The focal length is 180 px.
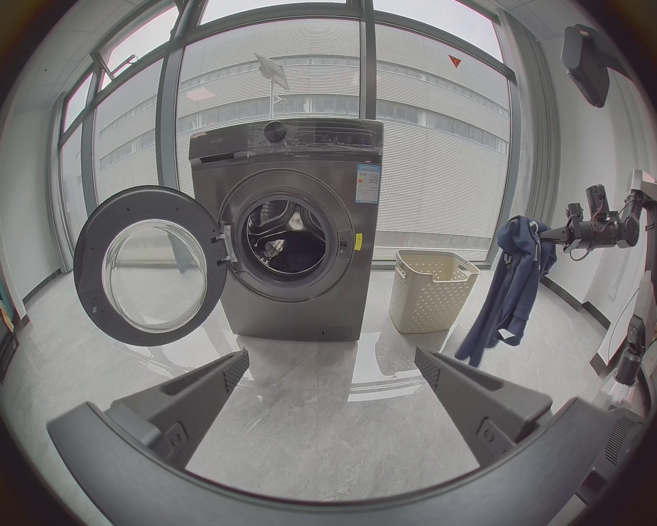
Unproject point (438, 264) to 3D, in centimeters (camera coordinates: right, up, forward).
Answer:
(60.1, -1.3, 88.3)

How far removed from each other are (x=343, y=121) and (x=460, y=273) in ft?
2.877

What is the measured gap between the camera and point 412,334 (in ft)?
2.601

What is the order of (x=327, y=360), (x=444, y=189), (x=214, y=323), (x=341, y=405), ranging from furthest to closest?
(x=444, y=189) → (x=214, y=323) → (x=327, y=360) → (x=341, y=405)

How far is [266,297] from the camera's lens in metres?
0.642

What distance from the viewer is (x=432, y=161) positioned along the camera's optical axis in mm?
1106

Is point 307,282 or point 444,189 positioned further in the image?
point 444,189

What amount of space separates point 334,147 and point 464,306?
1177 millimetres

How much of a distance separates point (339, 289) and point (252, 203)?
404 millimetres

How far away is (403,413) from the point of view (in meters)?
0.461

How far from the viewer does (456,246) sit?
142.4 cm

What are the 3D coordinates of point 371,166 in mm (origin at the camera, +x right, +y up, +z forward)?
(120, 267, 451)

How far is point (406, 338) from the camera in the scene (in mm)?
774

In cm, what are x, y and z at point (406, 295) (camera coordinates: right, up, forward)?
(33.5, -14.6, 72.9)

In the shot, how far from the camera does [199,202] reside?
486 millimetres

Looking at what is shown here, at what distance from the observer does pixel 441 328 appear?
30.87 inches

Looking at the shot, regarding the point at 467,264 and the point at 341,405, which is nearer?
the point at 341,405

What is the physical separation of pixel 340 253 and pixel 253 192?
330 millimetres

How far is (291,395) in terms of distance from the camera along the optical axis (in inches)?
20.94

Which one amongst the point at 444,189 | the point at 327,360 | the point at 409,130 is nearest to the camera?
the point at 327,360

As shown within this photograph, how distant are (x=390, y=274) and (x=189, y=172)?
1.782m

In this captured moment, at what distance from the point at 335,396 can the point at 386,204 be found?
121.7cm
